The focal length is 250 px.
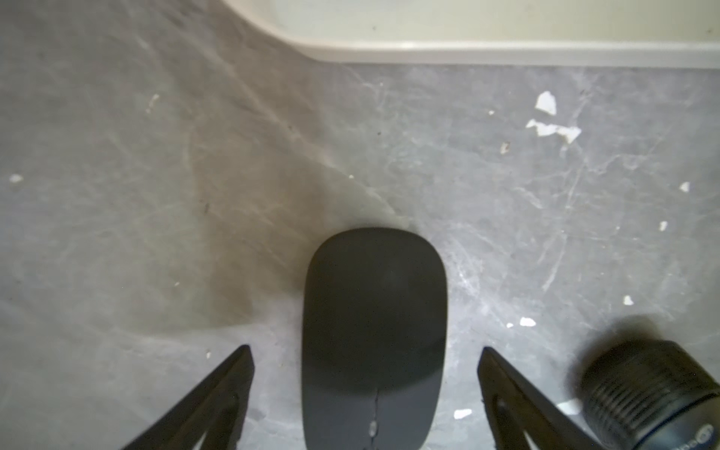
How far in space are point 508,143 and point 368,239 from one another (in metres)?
0.07

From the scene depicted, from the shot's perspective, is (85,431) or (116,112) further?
(85,431)

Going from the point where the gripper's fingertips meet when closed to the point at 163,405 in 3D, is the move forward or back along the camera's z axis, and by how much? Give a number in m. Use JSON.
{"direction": "forward", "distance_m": 0.021}

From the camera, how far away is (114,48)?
79mm

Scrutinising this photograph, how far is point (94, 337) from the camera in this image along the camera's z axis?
10.4 cm

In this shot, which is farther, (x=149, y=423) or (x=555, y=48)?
(x=149, y=423)

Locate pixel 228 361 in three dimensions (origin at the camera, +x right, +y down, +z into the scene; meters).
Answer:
(-0.044, 0.044, 0.083)

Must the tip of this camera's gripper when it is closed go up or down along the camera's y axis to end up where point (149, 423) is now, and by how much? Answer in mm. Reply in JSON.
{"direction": "down", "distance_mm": 40}

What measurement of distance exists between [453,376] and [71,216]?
0.17 meters

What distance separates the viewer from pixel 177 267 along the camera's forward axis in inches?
3.91

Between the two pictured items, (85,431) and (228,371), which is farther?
(85,431)

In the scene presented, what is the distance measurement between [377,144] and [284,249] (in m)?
0.05

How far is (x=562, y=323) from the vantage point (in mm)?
125

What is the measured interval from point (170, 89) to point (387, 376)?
4.91 inches

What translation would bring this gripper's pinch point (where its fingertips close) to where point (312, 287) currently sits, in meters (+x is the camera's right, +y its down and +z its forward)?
(-0.019, -0.025, 0.002)

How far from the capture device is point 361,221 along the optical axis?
0.334 feet

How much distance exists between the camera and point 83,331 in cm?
10.3

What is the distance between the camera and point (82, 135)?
8.4 centimetres

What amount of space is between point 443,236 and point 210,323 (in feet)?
0.34

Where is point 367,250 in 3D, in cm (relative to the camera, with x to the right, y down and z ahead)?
(0.2, 1.2, 9.6)

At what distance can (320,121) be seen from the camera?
3.55 inches

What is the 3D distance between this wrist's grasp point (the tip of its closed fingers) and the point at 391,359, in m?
0.01

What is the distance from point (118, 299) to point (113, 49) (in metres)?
0.09

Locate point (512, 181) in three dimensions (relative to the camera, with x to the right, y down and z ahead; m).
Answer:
(0.062, -0.014, 0.103)

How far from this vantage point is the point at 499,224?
108 millimetres
